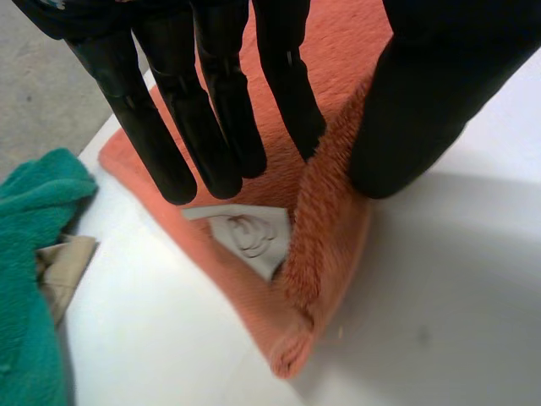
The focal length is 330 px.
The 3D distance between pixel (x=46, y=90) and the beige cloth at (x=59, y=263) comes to 38.6 centimeters.
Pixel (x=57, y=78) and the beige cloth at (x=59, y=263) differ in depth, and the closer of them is the beige cloth at (x=59, y=263).
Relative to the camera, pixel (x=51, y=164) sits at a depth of 34.2 centimeters.
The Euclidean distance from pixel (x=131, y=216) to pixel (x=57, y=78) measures 40.1 centimeters.
